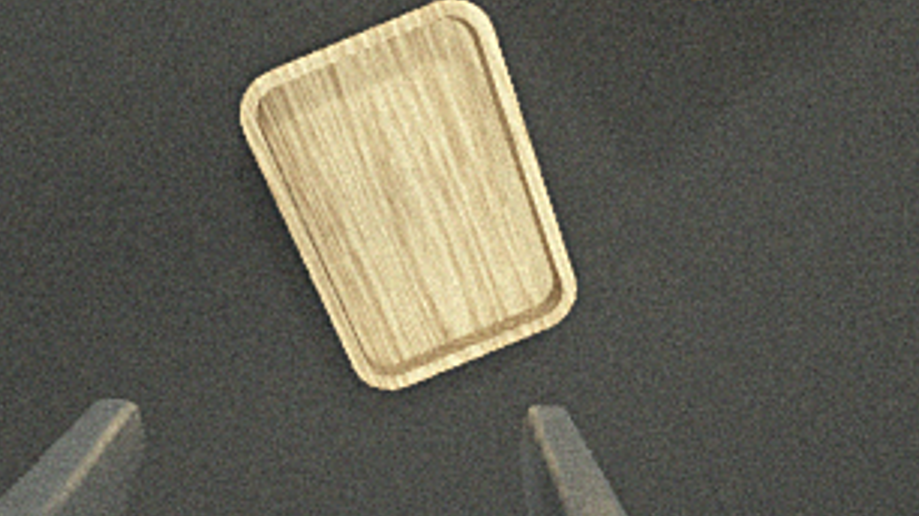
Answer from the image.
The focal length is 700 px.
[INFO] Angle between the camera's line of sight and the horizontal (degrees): 72°
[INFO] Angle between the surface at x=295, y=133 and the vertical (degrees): 90°
